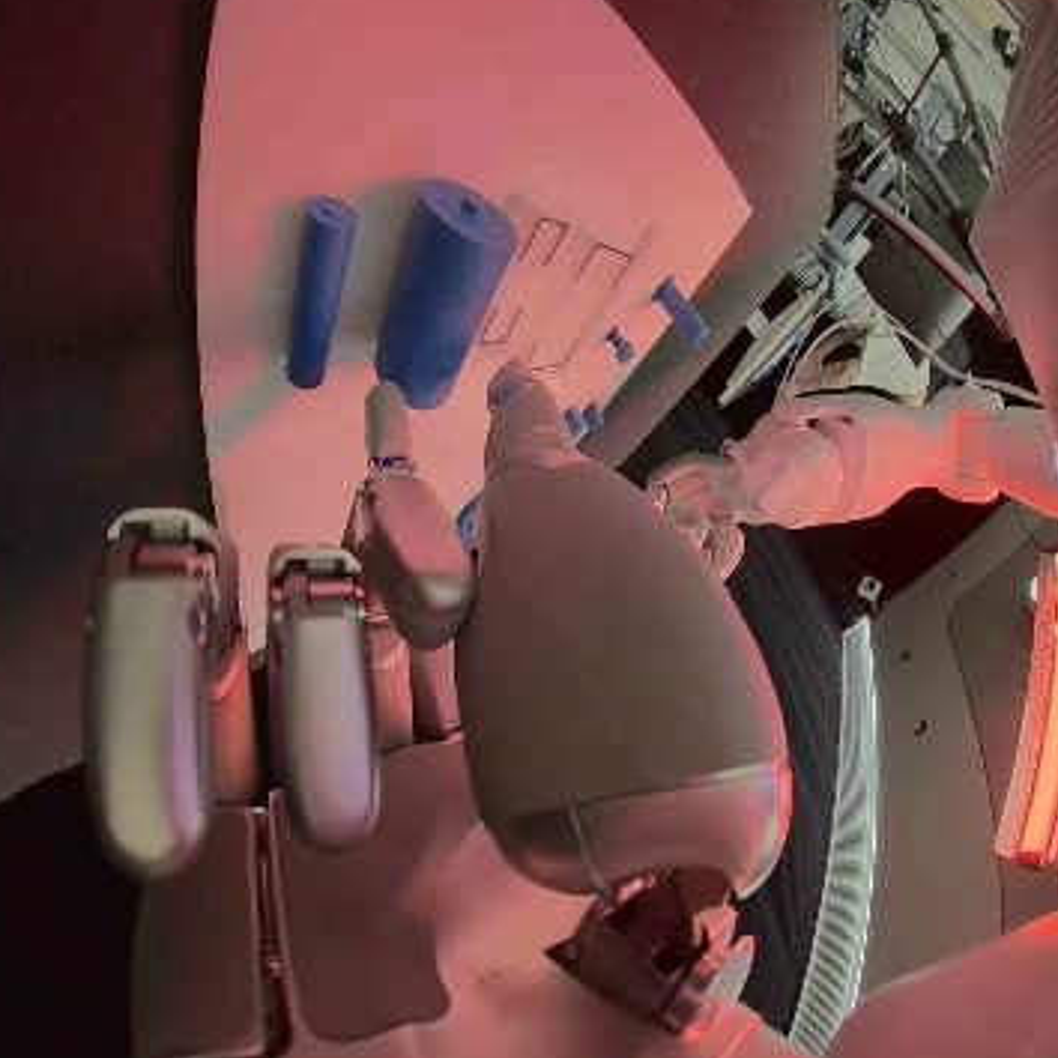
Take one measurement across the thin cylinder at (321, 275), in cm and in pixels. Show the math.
True span ≈ 4.9 cm
Endpoints: (303, 386), (334, 197)
Apparent span = √((334 − 303)² + (386 − 197)²) = 192 px
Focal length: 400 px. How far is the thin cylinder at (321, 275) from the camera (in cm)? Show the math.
Depth = focal length × true span / apparent span = 400 × 4.9 / 192 = 10.2 cm
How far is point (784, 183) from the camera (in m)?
0.262
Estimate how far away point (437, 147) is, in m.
0.103
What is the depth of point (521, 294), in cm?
16.4
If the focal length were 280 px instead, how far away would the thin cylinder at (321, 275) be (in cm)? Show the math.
Depth = focal length × true span / apparent span = 280 × 4.9 / 192 = 7.1 cm
